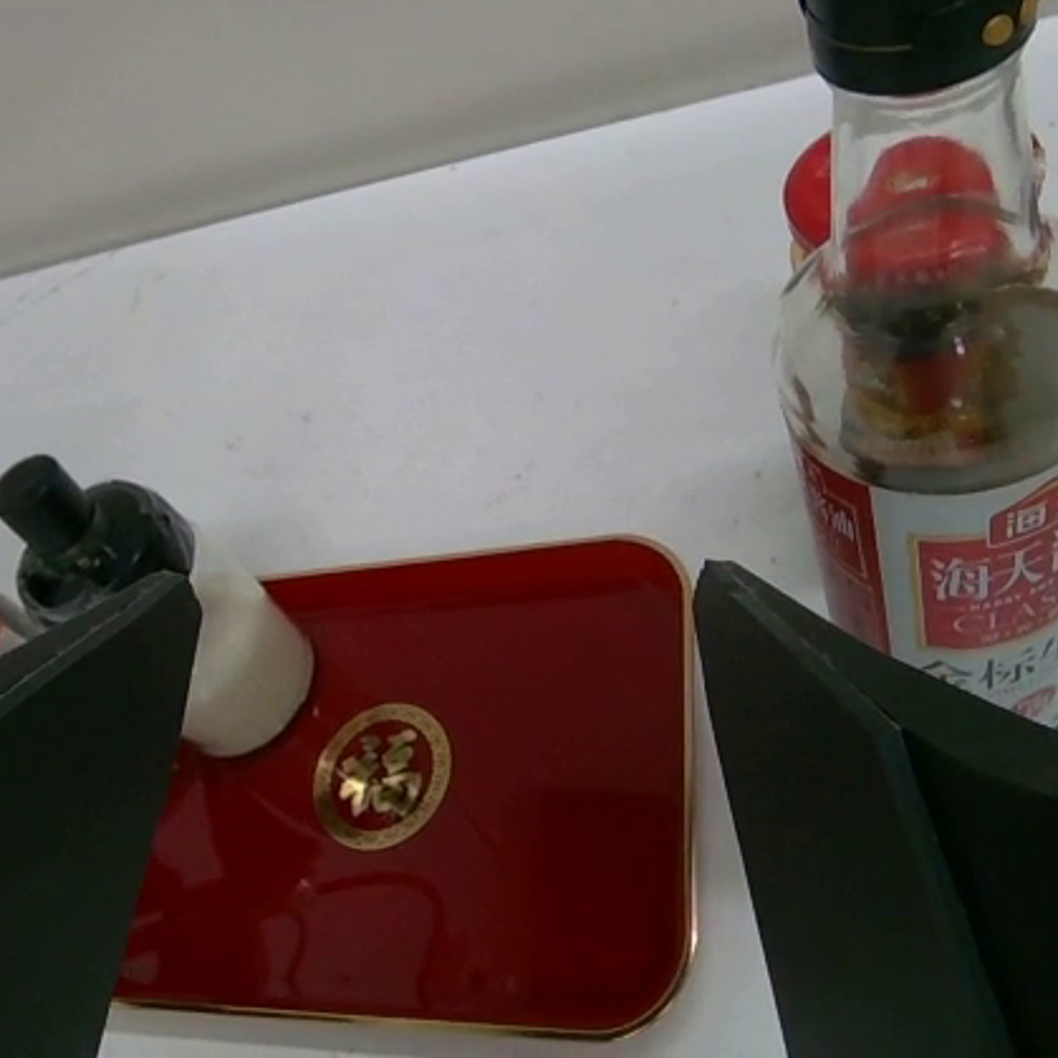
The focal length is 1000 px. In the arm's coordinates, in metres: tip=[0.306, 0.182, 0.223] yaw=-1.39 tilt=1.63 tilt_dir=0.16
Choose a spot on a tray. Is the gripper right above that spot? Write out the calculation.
Tray: pixel (458, 842)
Going straight down, the gripper lands at: (728, 971)
Offset right in the image ~ -0.083 m
Offset up in the image ~ 0.050 m
Image right, in the arm's axes = (cos(yaw), sin(yaw)) = (cos(-1.39), sin(-1.39)) = (0.180, -0.984)
Image up, in the arm's axes = (-sin(yaw), cos(yaw)) = (0.984, 0.180)
Move = offset right * image right + offset up * image up = -0.083 * (0.180, -0.984) + 0.050 * (0.984, 0.180) = (0.034, 0.091) m
New position = tip + move = (0.306, 0.182) + (0.034, 0.091) = (0.340, 0.273) m
Length of the move = sqrt(0.034**2 + 0.091**2) = 0.097 m
Lined up (within 0.02 m)? 0.097 >= 0.02, so no
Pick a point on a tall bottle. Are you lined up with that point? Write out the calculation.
Tall bottle: pixel (953, 349)
Going straight down, the gripper lands at: (728, 971)
Offset right in the image ~ 0.086 m
Offset up in the image ~ 0.046 m
Image right, in the arm's axes = (cos(yaw), sin(yaw)) = (cos(-1.39), sin(-1.39)) = (0.180, -0.984)
Image up, in the arm's axes = (-sin(yaw), cos(yaw)) = (0.984, 0.180)
Move = offset right * image right + offset up * image up = 0.086 * (0.180, -0.984) + 0.046 * (0.984, 0.180) = (0.061, -0.076) m
New position = tip + move = (0.306, 0.182) + (0.061, -0.076) = (0.367, 0.106) m
Length of the move = sqrt(0.061**2 + (-0.076)**2) = 0.097 m
Lined up (within 0.02 m)? 0.097 >= 0.02, so no
